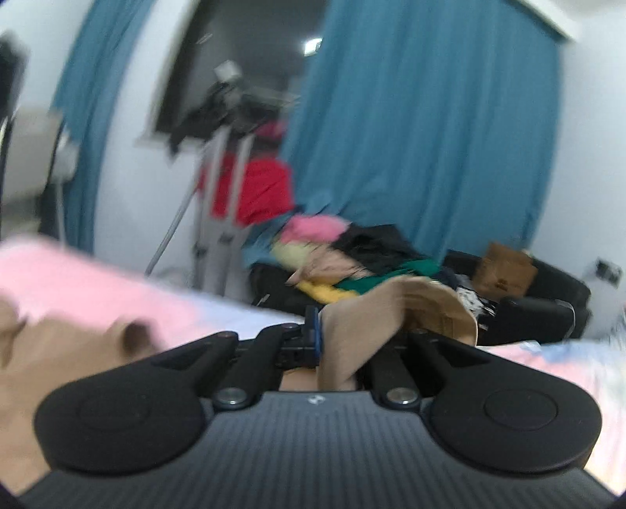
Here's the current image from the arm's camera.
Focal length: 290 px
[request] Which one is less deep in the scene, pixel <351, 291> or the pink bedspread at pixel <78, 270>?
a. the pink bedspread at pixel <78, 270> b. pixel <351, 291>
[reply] a. the pink bedspread at pixel <78, 270>
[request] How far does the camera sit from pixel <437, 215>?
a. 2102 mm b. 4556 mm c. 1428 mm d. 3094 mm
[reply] c. 1428 mm
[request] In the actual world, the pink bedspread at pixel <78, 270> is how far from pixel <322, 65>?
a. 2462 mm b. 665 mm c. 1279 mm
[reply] c. 1279 mm
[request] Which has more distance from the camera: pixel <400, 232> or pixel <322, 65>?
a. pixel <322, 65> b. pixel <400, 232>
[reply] b. pixel <400, 232>
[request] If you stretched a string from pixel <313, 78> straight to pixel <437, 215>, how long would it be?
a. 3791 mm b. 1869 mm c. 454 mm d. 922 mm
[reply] d. 922 mm
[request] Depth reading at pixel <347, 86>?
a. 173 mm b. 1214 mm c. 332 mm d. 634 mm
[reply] b. 1214 mm
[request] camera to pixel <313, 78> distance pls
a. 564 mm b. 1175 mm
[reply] b. 1175 mm
